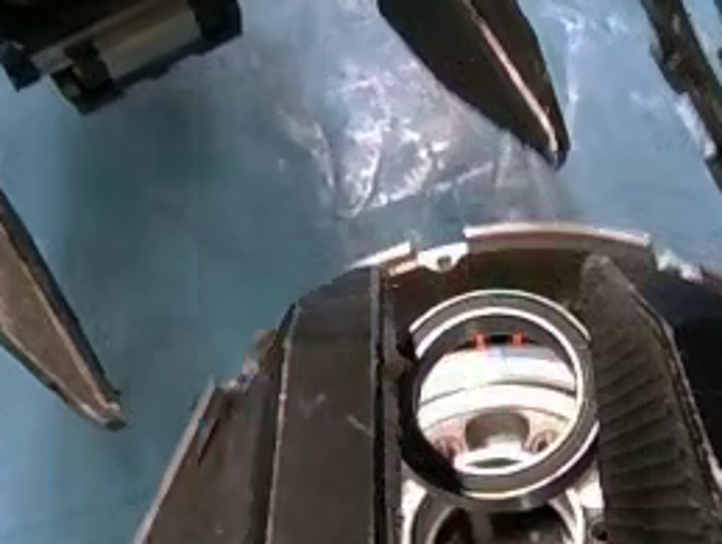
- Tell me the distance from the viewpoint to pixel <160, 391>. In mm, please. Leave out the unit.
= 198
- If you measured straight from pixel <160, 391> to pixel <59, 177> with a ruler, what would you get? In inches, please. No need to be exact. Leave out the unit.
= 3
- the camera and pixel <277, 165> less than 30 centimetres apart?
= Yes
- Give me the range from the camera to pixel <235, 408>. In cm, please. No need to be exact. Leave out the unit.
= 8
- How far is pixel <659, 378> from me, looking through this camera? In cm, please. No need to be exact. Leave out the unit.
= 8
